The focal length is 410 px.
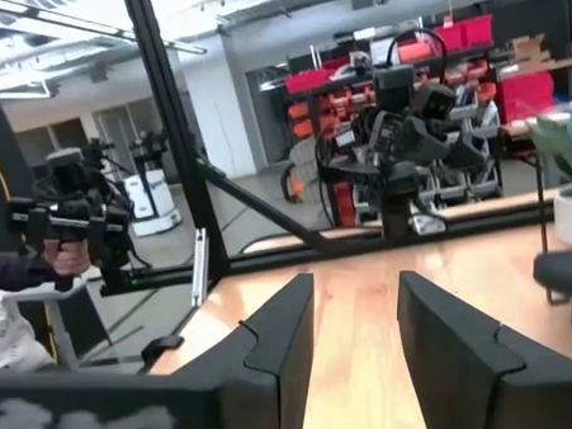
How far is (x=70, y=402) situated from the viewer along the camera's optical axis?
3.6cm

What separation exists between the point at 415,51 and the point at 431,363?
2345 mm

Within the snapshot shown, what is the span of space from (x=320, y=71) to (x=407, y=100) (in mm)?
2205

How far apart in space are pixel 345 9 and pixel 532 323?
530.6cm

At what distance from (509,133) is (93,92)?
476.7 cm

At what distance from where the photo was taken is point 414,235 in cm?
73.2

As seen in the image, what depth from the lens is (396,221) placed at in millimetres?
730

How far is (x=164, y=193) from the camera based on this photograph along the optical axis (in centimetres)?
522.2

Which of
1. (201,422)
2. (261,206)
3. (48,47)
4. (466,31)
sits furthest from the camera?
(48,47)

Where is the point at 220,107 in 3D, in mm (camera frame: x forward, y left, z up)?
(5576, 869, 1432)

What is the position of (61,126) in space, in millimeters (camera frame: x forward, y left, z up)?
(5159, 2708, 1068)

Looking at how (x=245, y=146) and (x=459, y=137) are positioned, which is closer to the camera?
(x=459, y=137)

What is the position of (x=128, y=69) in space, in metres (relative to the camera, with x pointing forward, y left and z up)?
(5.113, 1.893, 1.758)

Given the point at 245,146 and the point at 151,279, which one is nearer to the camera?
the point at 151,279

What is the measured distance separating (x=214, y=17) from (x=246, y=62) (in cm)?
67.6

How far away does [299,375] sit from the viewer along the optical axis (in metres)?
0.08

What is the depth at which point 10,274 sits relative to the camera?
75.4 centimetres

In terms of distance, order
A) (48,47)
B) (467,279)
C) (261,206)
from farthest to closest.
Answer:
(48,47), (261,206), (467,279)

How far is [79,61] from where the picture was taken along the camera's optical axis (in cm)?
508.7

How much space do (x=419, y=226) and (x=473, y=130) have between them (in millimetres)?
1624

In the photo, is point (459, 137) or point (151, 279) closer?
point (459, 137)

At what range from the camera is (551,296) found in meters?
0.47

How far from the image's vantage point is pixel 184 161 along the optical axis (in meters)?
0.77
